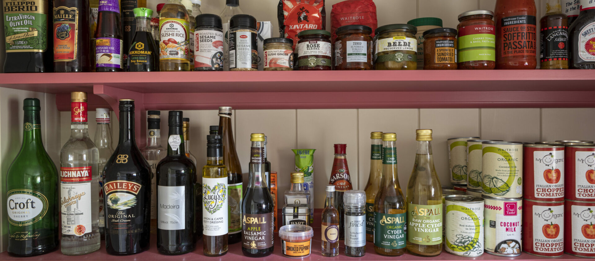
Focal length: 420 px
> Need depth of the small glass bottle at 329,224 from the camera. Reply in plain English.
The small glass bottle at 329,224 is at a depth of 810mm.
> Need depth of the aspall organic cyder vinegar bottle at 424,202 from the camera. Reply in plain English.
The aspall organic cyder vinegar bottle at 424,202 is at a depth of 817mm.
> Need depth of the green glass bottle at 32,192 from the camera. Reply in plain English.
The green glass bottle at 32,192 is at a depth of 817mm.
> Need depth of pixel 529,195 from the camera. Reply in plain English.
Pixel 529,195 is at a depth of 808mm.
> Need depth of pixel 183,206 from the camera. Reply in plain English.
Pixel 183,206 is at a depth of 809mm.
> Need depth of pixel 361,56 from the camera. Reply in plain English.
Pixel 361,56 is at a depth of 806mm.
